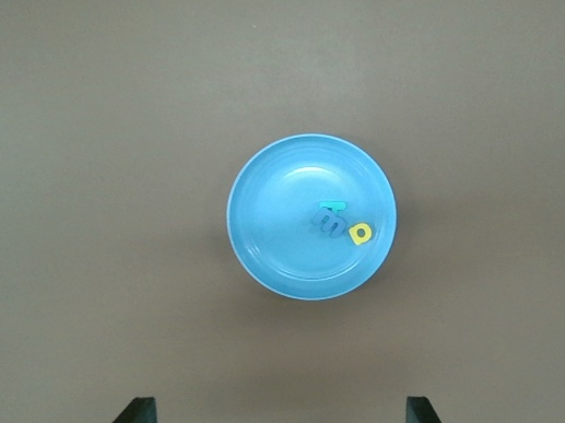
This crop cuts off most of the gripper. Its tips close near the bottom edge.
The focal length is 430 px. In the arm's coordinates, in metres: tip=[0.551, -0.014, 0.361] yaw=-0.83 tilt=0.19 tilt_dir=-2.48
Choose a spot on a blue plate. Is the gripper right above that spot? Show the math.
Blue plate: at (312, 211)
Where the gripper would land: (304, 217)
Error right in the image ~ 0.008 m
Error up in the image ~ 0.006 m
Image right, in the arm's axes = (cos(yaw), sin(yaw)) = (cos(-0.83), sin(-0.83)) = (0.675, -0.738)
Image up, in the arm's axes = (-sin(yaw), cos(yaw)) = (0.738, 0.675)
Move = error right * image right + error up * image up = 0.008 * (0.675, -0.738) + 0.006 * (0.738, 0.675) = (0.010, -0.002) m
New position = tip + move = (0.551, -0.014) + (0.010, -0.002) = (0.561, -0.016) m
Distance to move = sqrt(0.010**2 + (-0.002)**2) = 0.010 m
Lined up (within 0.02 m)? 0.010 < 0.02, so yes
